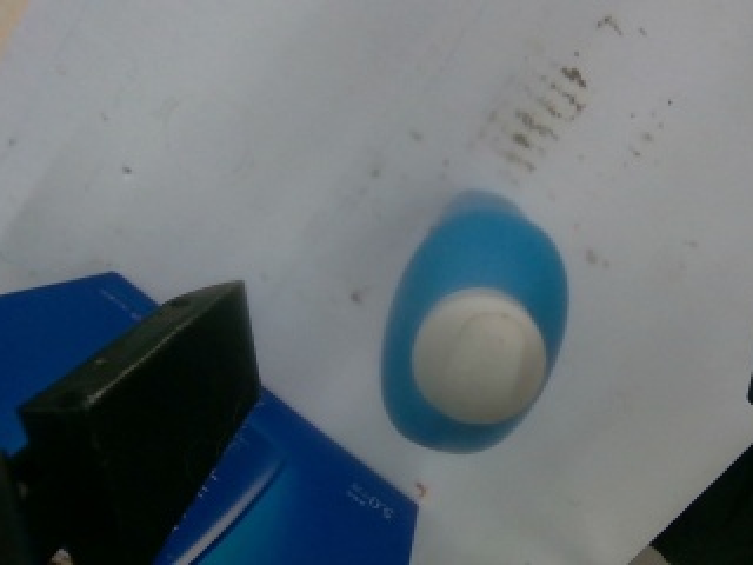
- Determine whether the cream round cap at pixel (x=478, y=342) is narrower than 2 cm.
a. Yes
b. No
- b.
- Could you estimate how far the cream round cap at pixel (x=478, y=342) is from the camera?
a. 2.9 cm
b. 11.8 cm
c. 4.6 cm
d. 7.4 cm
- b.
